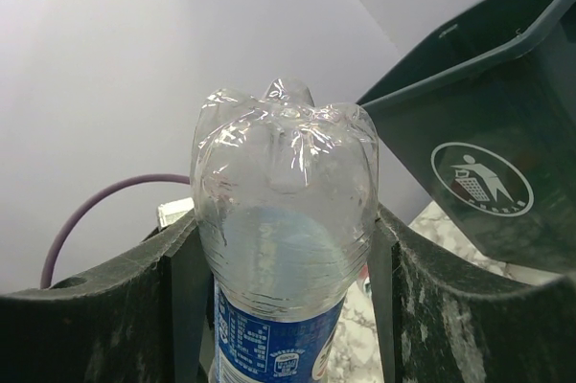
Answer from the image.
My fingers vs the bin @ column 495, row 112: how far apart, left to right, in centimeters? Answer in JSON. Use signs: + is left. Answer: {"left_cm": -19.3}
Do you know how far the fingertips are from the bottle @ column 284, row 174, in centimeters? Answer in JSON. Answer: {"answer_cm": 4.0}
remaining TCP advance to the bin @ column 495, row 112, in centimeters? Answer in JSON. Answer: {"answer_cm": 19.7}
